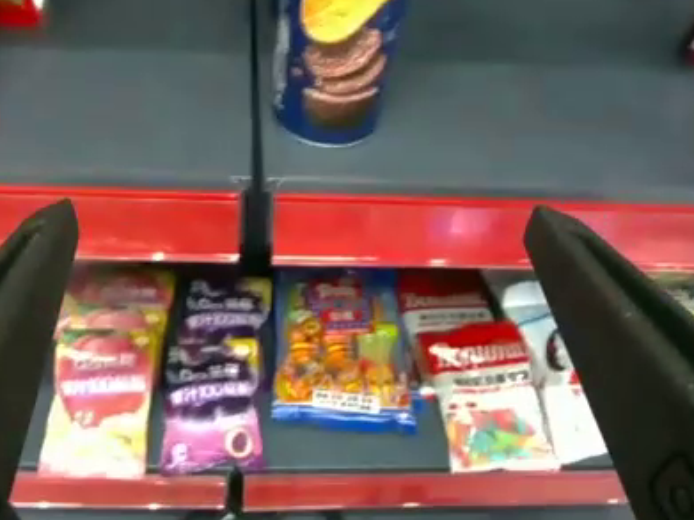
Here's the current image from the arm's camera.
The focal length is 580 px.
Point x=402, y=448 lies at a distance from the packets located at x=226, y=384 of about 21.1 centimetres.
The camera sees the packets located at x=226, y=384 at a depth of 66.8 centimetres.
The distance from the camera to point x=180, y=354 is 68.7 centimetres.
